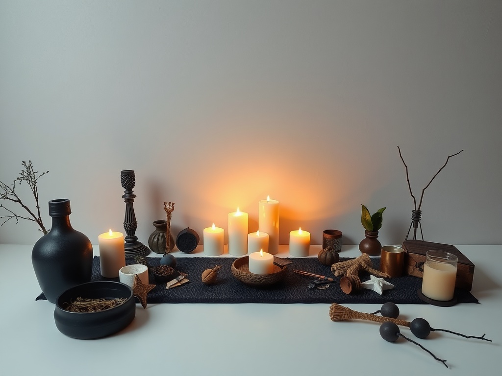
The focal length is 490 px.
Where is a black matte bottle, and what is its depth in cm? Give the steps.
Position in the image: (62, 253)
Edge pixels: (54, 301), (63, 199)
Apparent size = √((63 - 54)² + (301 - 199)²) = 102 px
True size ≈ 25.7 cm
Distance from the camera = focal length × true size / apparent size = 490 × 25.7 / 102 = 123.5 cm
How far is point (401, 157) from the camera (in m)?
1.60
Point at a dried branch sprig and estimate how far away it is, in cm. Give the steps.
Position in the image: (429, 182)
Edge pixels: (410, 193), (462, 149)
Apparent size = √((462 - 410)² + (193 - 149)²) = 68 px
True size ≈ 21.9 cm
Distance from the camera = focal length × true size / apparent size = 490 × 21.9 / 68 = 157.8 cm
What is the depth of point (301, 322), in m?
1.17
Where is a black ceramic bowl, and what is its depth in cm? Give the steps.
Position in the image: (95, 318)
Edge pixels: (54, 319), (134, 301)
Apparent size = √((134 - 54)² + (319 - 301)²) = 82 px
True size ≈ 18.4 cm
Distance from the camera = focal length × true size / apparent size = 490 × 18.4 / 82 = 110.0 cm
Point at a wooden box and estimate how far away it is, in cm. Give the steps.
Position in the image: (419, 260)
Edge pixels: (402, 248), (473, 273)
Apparent size = √((473 - 402)² + (273 - 248)²) = 75 px
True size ≈ 21.2 cm
Distance from the camera = focal length × true size / apparent size = 490 × 21.2 / 75 = 138.5 cm
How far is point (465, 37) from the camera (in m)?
1.54
